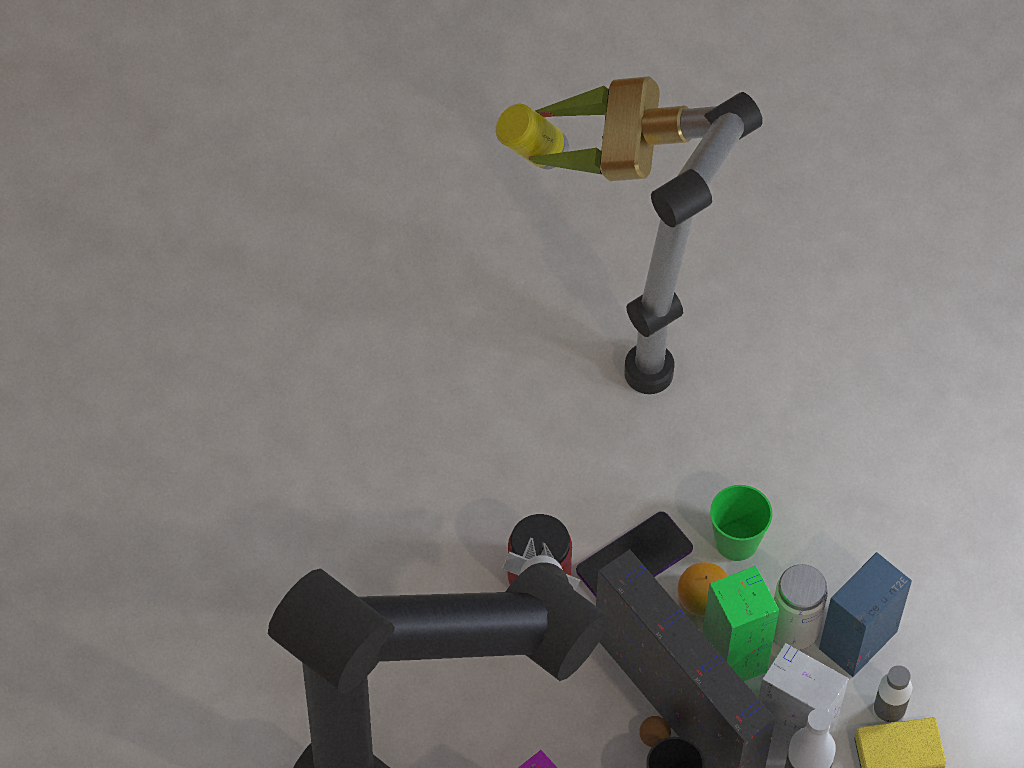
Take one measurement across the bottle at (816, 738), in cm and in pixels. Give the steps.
Physical size ≈ 5.6 cm
Edges: (791, 738), (832, 738)
Apparent size = 832 − 791 = 41 px
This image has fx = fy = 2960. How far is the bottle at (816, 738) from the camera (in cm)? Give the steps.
Distance from the camera = focal length × physical size / apparent size = 2960 × 5.6 / 41 = 404.3 cm
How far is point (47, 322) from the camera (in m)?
4.34
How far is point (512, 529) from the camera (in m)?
4.18
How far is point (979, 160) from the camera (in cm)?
448.9
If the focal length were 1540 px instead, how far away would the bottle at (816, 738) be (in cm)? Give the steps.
Distance from the camera = focal length × physical size / apparent size = 1540 × 5.6 / 41 = 210.3 cm
